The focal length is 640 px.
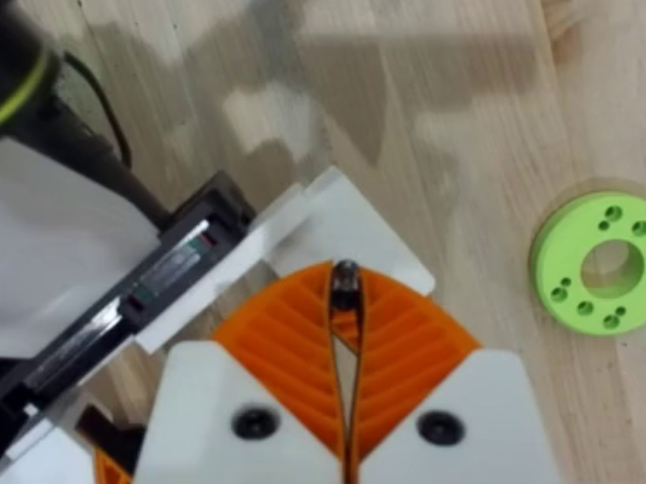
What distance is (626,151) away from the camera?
0.356 meters

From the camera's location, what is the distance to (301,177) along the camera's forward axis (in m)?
0.367

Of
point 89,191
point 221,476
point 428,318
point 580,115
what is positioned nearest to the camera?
point 221,476

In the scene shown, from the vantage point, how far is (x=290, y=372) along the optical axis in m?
0.136

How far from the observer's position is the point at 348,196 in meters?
0.226

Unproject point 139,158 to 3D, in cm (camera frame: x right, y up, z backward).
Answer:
(-10.5, 4.8, -36.7)

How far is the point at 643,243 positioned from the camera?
0.353m

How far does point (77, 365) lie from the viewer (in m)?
0.214

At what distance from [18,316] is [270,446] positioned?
4.38 inches

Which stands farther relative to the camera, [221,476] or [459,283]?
[459,283]

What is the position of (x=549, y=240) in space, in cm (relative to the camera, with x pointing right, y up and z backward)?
(12.8, 0.1, -35.7)

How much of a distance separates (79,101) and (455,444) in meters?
0.314

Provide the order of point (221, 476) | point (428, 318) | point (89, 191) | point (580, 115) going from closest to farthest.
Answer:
1. point (221, 476)
2. point (428, 318)
3. point (89, 191)
4. point (580, 115)

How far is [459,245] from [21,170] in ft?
0.869

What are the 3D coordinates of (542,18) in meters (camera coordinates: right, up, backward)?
(0.116, 0.119, -0.336)

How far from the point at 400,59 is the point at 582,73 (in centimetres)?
9.9

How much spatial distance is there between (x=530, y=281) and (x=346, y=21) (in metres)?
0.185

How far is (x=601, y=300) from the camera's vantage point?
365 millimetres

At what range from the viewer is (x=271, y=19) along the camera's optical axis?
342 mm

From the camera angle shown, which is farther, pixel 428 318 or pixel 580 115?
pixel 580 115

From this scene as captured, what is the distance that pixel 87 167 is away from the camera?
212 millimetres

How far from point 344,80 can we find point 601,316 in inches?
7.92

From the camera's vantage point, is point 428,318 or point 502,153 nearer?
point 428,318
